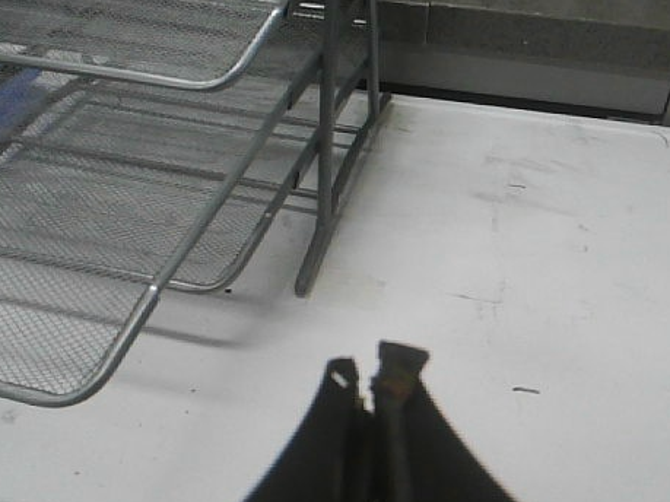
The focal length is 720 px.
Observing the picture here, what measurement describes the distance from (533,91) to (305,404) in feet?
1.31

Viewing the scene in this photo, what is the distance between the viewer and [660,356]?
43.9 cm

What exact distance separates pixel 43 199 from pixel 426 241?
28.7cm

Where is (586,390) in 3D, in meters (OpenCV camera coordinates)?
(0.146, 0.081, 0.419)

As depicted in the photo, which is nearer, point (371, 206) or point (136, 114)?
point (371, 206)

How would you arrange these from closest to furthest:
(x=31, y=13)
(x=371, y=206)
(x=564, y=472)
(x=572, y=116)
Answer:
1. (x=564, y=472)
2. (x=31, y=13)
3. (x=371, y=206)
4. (x=572, y=116)

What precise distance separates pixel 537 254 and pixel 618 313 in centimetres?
7.1

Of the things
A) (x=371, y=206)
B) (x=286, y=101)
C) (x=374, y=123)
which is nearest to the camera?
(x=286, y=101)

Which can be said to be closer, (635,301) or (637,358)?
(637,358)

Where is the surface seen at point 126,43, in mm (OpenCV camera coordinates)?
(-120, -119, 413)

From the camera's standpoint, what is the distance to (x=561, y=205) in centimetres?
56.0

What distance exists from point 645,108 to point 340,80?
0.965 feet

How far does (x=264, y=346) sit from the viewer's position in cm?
44.6

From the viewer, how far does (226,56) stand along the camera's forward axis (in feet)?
1.28

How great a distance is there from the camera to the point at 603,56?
615 millimetres

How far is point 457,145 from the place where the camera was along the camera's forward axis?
0.63 meters

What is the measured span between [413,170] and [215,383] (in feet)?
0.86

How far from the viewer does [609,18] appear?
23.81 inches

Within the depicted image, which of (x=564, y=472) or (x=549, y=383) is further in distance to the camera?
(x=549, y=383)

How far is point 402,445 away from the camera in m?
0.09

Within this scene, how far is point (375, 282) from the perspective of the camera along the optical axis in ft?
1.61

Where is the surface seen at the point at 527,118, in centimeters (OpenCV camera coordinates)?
(18.0, -12.3, 66.1)

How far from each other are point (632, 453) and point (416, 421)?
13.48 inches
